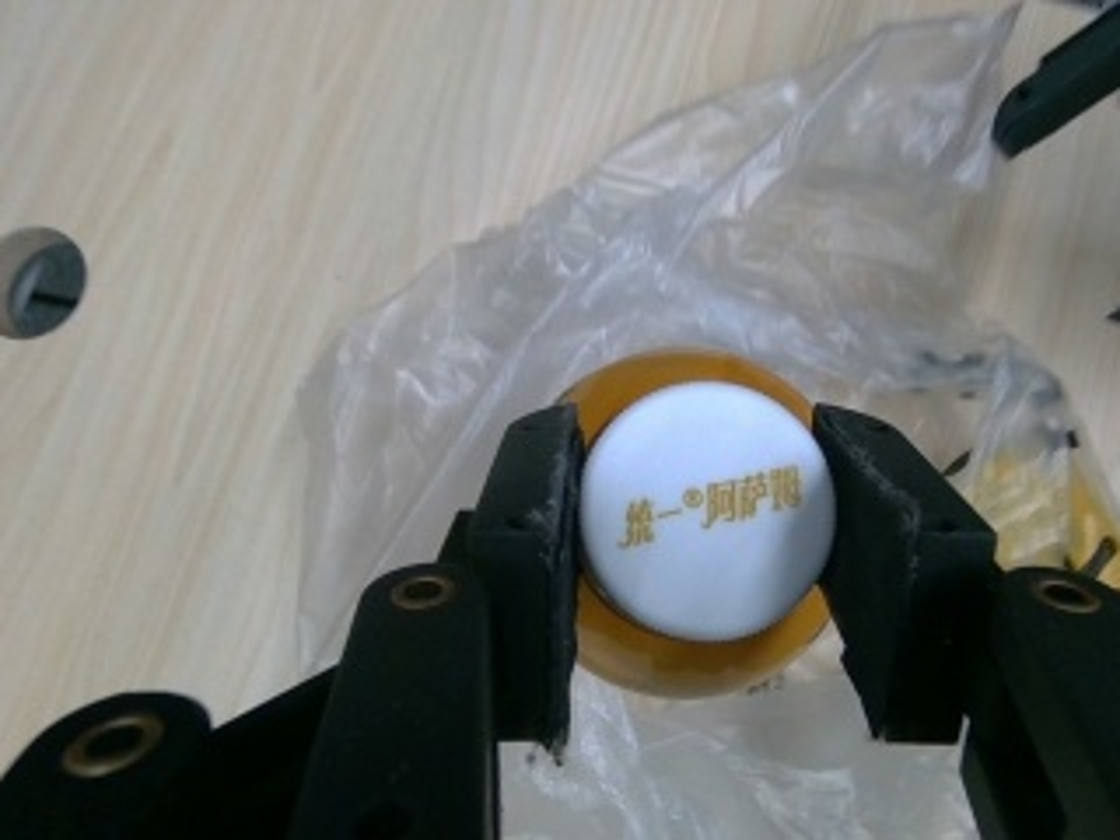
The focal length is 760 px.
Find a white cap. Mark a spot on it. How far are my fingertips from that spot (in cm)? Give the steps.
Where the fingertips would meet: at (695, 471), depth ≈ 11.4 cm
White cap: at (708, 498), depth ≈ 8.7 cm
Forward = object depth - fingertip depth = 8.7 - 11.4 = -2.7 cm
Right of the fingertips ≈ -0.1 cm
Down from the fingertips ≈ 0.1 cm
Distance = √(forward² + right² + down²) = √((-2.7)² + (-0.1)² + 0.1²) = 2.7 cm
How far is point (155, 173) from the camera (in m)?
0.328
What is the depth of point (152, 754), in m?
0.054
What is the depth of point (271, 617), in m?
0.298
